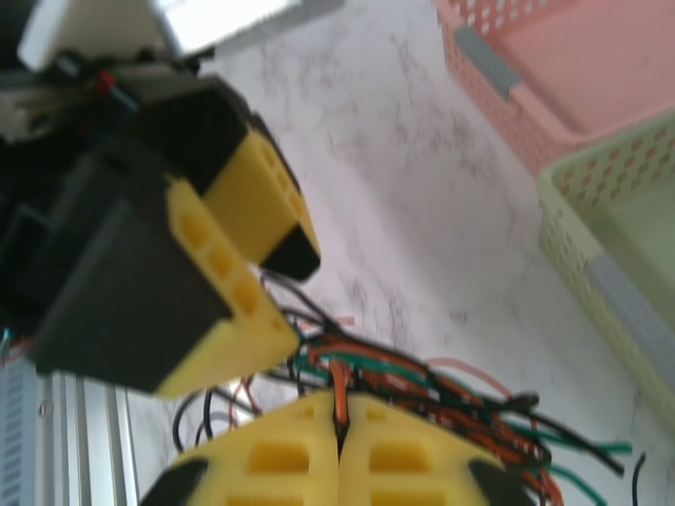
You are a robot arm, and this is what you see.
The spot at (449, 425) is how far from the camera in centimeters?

13.1

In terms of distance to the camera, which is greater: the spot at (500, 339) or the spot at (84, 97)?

spot at (500, 339)

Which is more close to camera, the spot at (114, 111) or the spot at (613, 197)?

spot at (114, 111)

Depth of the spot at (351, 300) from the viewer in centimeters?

33.5

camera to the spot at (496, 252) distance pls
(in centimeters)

32.1

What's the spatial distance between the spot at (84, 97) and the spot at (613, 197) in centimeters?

32.7

